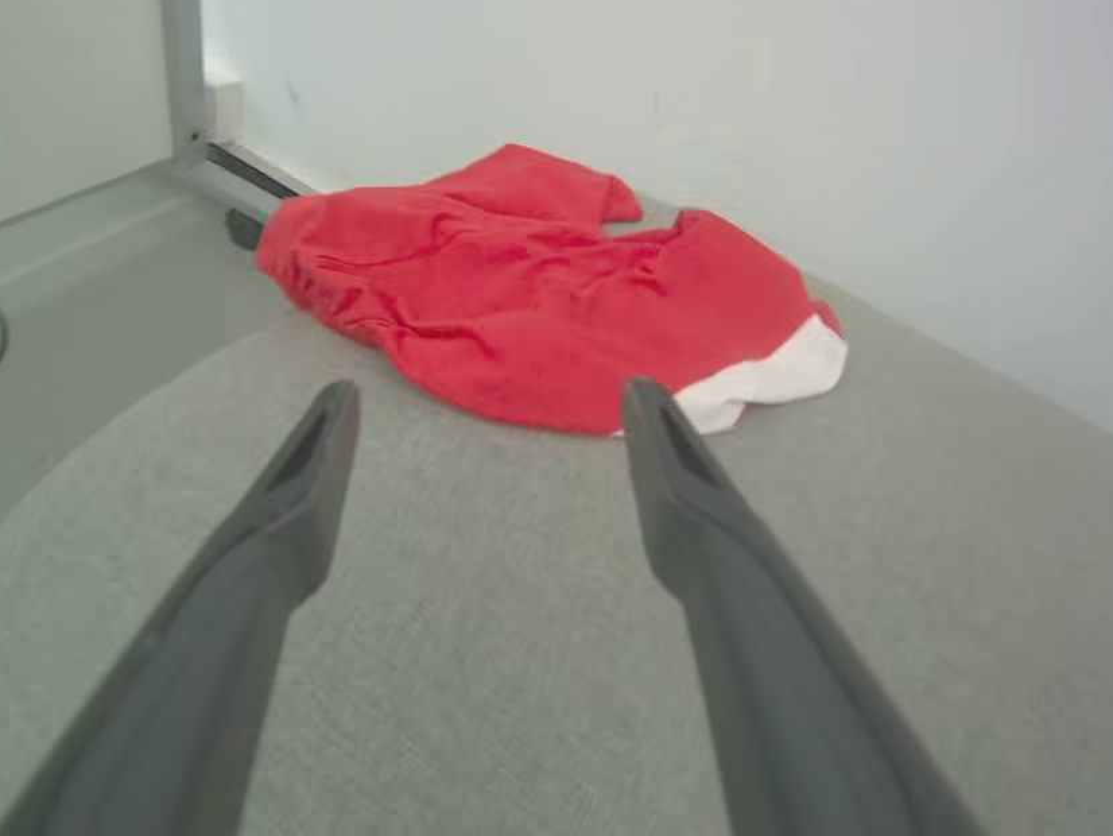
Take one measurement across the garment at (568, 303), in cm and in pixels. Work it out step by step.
Real size ≈ 31.1 cm
Edge pixels: (283, 205), (825, 393)
Size in the image = sqrt((825 - 283)^2 + (393 - 205)^2) = 574 px
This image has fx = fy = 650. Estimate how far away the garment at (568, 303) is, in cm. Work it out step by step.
Distance from the camera = focal length * real size / size in the image = 650 * 31.1 / 574 = 35.2 cm
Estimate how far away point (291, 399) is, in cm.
29.1
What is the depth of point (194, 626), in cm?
6.5
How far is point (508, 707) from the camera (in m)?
0.215
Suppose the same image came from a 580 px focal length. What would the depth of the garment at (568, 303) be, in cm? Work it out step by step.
Distance from the camera = focal length * real size / size in the image = 580 * 31.1 / 574 = 31.4 cm
